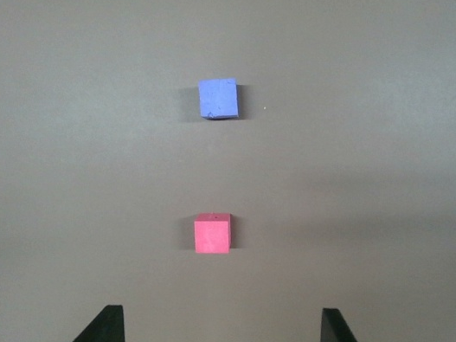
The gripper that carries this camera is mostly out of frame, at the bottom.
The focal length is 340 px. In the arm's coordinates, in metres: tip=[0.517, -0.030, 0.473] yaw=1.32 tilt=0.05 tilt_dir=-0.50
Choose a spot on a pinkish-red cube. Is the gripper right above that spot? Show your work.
Pinkish-red cube: pixel (213, 232)
Where the gripper would land: (242, 198)
Gap right in the image ≈ -0.051 m
Gap up in the image ≈ -0.052 m
Image right, in the arm's axes = (cos(yaw), sin(yaw)) = (cos(1.32), sin(1.32)) = (0.248, 0.969)
Image up, in the arm's axes = (-sin(yaw), cos(yaw)) = (-0.969, 0.248)
Move = gap right × image right + gap up × image up = -0.051 × (0.248, 0.969) + (-0.052) × (-0.969, 0.248) = (0.038, -0.062) m
Goal = tip + move = (0.517, -0.030) + (0.038, -0.062) = (0.555, -0.092) m
Length of the move = √(0.038² + (-0.062)²) = 0.073 m
Lined up (within 0.02 m)? 0.073 ≥ 0.02, so no
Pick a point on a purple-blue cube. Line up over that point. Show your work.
Purple-blue cube: pixel (217, 98)
Where the gripper would land: (242, 198)
Gap right in the image ≈ -0.034 m
Gap up in the image ≈ 0.174 m
Image right, in the arm's axes = (cos(yaw), sin(yaw)) = (cos(1.32), sin(1.32)) = (0.248, 0.969)
Image up, in the arm's axes = (-sin(yaw), cos(yaw)) = (-0.969, 0.248)
Move = gap right × image right + gap up × image up = -0.034 × (0.248, 0.969) + 0.174 × (-0.969, 0.248) = (-0.177, 0.010) m
Goal = tip + move = (0.517, -0.030) + (-0.177, 0.010) = (0.340, -0.020) m
Length of the move = √((-0.177)² + 0.010²) = 0.177 m
Lined up to begin with (within 0.02 m)? 0.177 ≥ 0.02, so no
